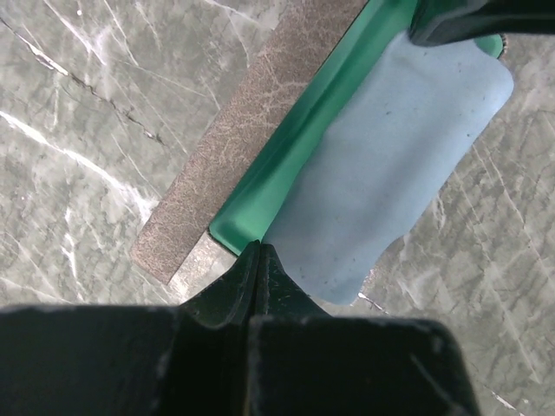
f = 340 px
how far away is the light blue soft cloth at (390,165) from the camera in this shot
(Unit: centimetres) 15.8 cm
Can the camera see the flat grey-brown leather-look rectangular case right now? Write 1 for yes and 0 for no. 1
